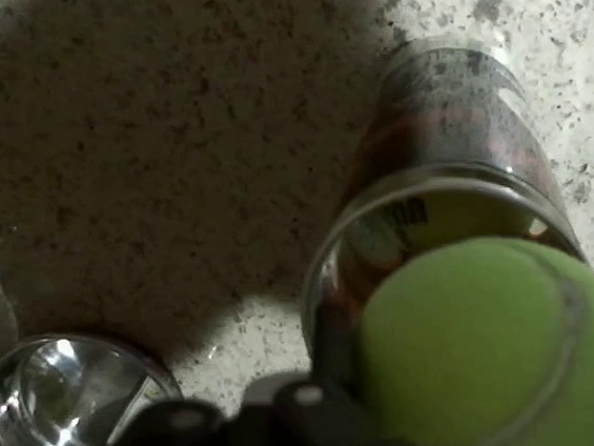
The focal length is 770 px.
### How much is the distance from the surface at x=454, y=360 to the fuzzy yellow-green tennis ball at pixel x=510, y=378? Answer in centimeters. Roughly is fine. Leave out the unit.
1

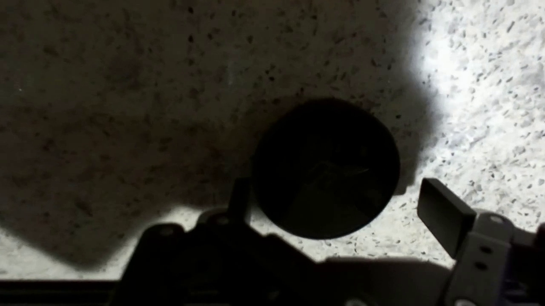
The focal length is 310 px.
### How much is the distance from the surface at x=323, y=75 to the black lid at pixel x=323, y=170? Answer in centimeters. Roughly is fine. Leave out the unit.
5

